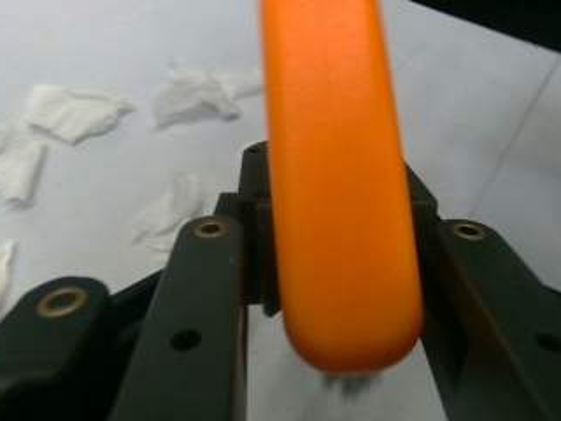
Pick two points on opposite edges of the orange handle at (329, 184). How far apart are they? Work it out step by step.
True span ≈ 2.7 cm
Opposite edges: (271, 190), (404, 177)
Span in pixels = sqrt((404 - 271)^2 + (190 - 177)^2) = 134 px
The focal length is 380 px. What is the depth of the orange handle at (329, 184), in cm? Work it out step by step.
Depth = focal length * true span / span in pixels = 380 * 2.7 / 134 = 7.7 cm
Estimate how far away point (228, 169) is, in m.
0.21
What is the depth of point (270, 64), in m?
0.08
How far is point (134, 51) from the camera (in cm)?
26.8
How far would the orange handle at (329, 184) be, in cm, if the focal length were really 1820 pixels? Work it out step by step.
Depth = focal length * true span / span in pixels = 1820 * 2.7 / 134 = 36.7 cm
